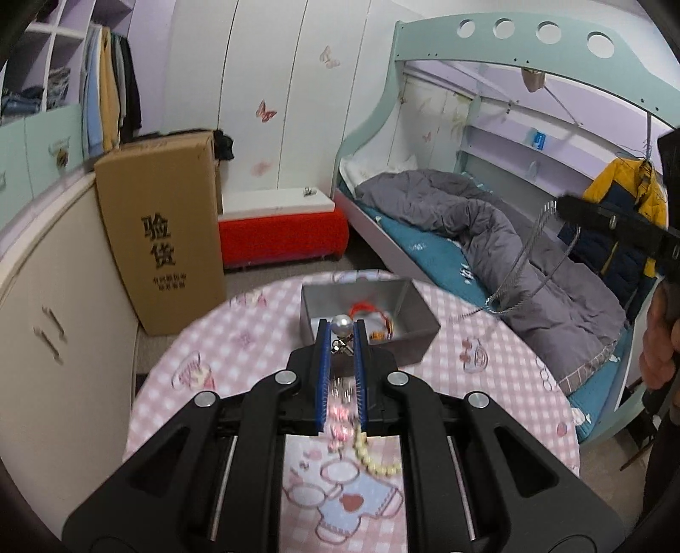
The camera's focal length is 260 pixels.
- which is deeper the pink checked table @ x=221, y=357 or the tall cardboard carton @ x=164, y=230
- the tall cardboard carton
- I'd like to know which is nearer the camera: the red bench @ x=283, y=238 or the grey duvet @ x=510, y=247.
- the grey duvet
- depth of the pearl earring @ x=342, y=326
- 125 mm
- How far from the camera would you say the surface at x=307, y=366 is?
- 87 mm
- How far do you reckon the tall cardboard carton @ x=164, y=230 is from the surface at x=307, y=366?
- 924 mm
